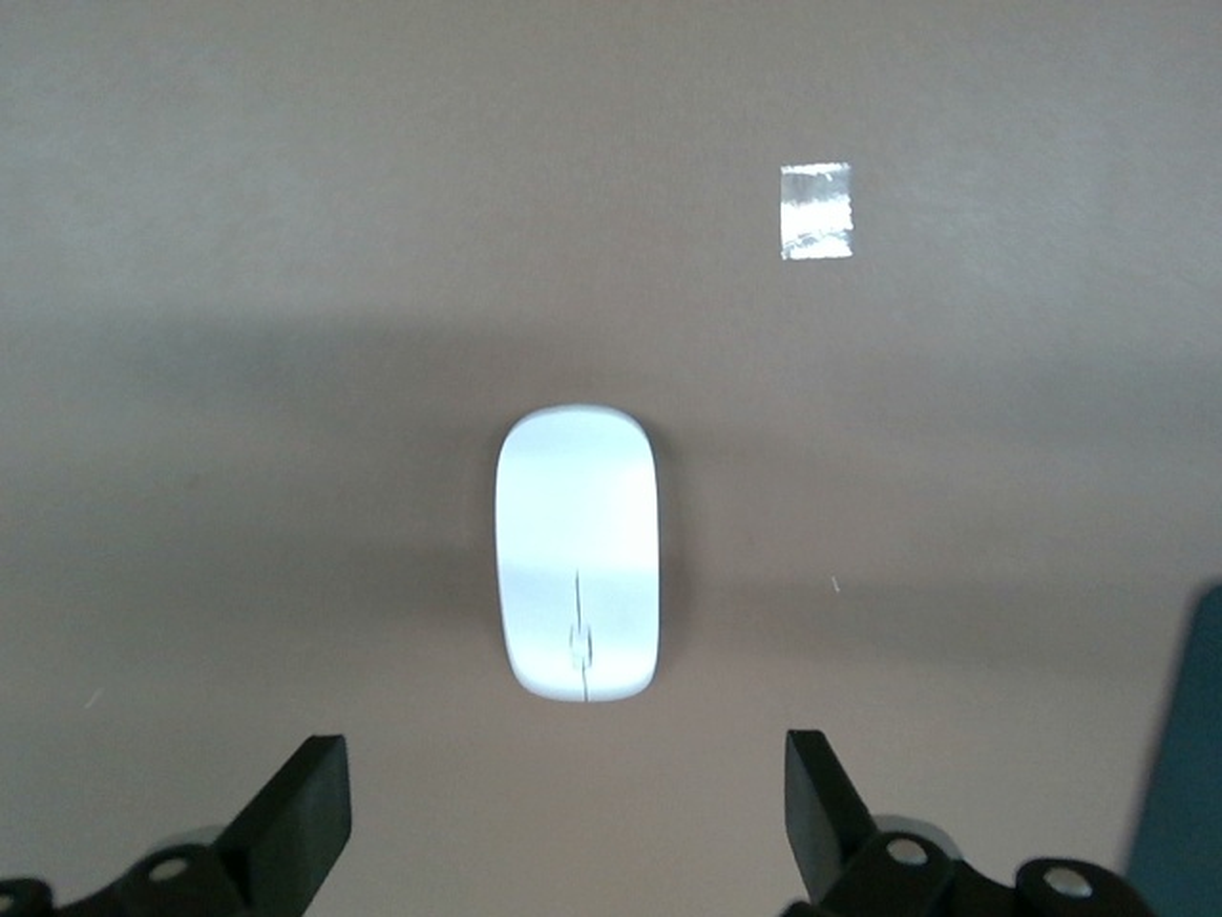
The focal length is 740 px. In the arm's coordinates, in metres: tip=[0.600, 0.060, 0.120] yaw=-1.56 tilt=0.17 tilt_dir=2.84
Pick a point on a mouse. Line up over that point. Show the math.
Mouse: pixel (577, 551)
Spot straight below the gripper: (604, 559)
Gap right in the image ≈ -0.010 m
Gap up in the image ≈ 0.003 m
Image right, in the arm's axes = (cos(yaw), sin(yaw)) = (cos(-1.56), sin(-1.56)) = (0.011, -1.000)
Image up, in the arm's axes = (-sin(yaw), cos(yaw)) = (1.000, 0.011)
Move = gap right · image right + gap up · image up = -0.010 · (0.011, -1.000) + 0.003 · (1.000, 0.011) = (0.003, 0.010) m
Goal = tip + move = (0.600, 0.060) + (0.003, 0.010) = (0.603, 0.070) m
Length of the move = √(0.003² + 0.010²) = 0.010 m
Lined up before moving (within 0.02 m)? 0.010 < 0.02, so yes
